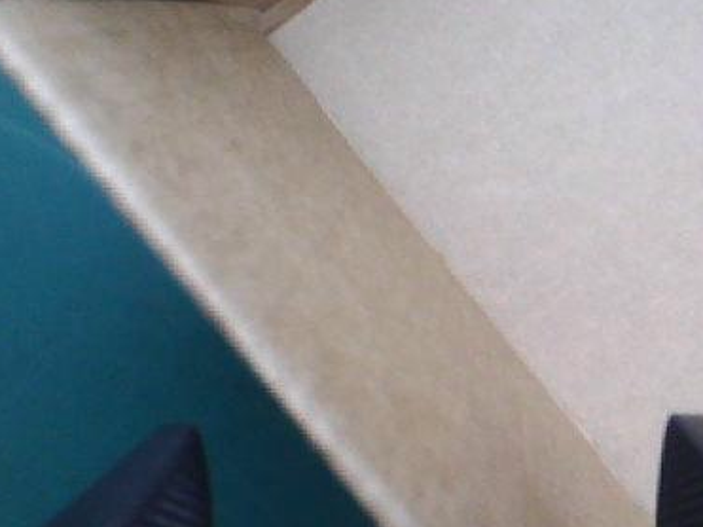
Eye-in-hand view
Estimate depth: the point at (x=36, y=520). 21.4 cm
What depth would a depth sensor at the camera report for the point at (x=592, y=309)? 20.2 cm
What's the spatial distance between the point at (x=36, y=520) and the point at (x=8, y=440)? 1.9 cm
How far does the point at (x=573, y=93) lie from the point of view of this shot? 19.5 cm
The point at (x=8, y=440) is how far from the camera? 21.2 cm
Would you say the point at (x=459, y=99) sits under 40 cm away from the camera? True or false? true
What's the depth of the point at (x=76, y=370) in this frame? 20.9 cm
